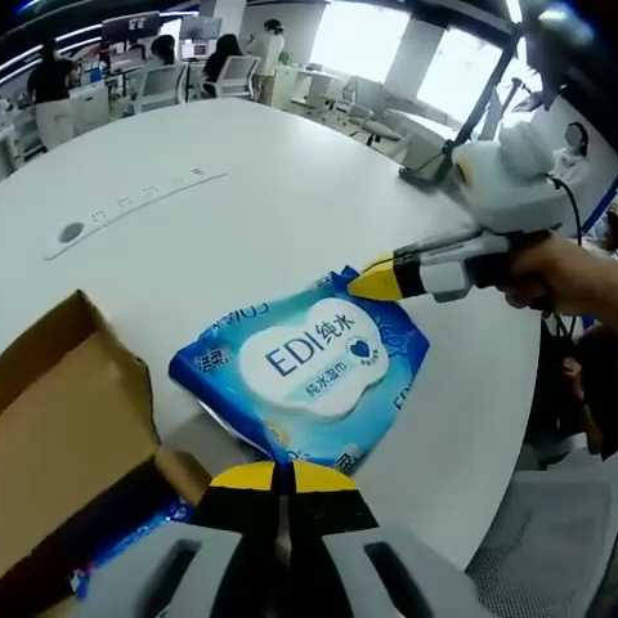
In Hebrew reading order, which of the soft blue wipes pack at pixel (305, 372) or the socket strip at pixel (76, 231) would be read last? the socket strip
If the photo were rotated a quarter turn counterclockwise, would the socket strip at pixel (76, 231) end up nearer the bottom or top? bottom
Which of the socket strip at pixel (76, 231) or the soft blue wipes pack at pixel (305, 372) could a straight wire from the camera reach only using the longer length? the socket strip
Using the usual image convention with the origin at the top-left corner, which has a greater row index: the soft blue wipes pack at pixel (305, 372) or the socket strip at pixel (76, 231)? the soft blue wipes pack
If the camera moved only as far as the soft blue wipes pack at pixel (305, 372) is away, would it still fall short of the socket strip at pixel (76, 231)? yes
With image rows numbered from the top starting at zero, is the row number of the soft blue wipes pack at pixel (305, 372) larger than that of the socket strip at pixel (76, 231)? yes
